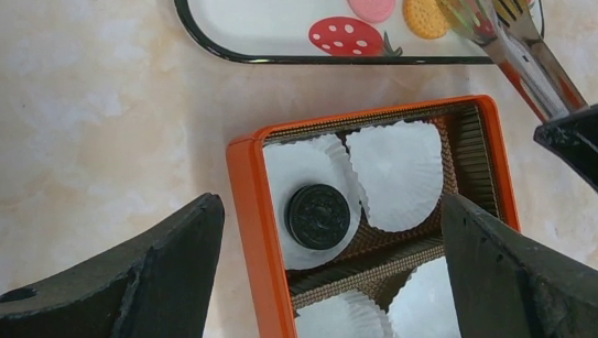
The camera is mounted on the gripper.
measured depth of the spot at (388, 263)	0.330 metres
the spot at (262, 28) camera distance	0.340 metres
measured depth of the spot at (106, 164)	0.297 metres
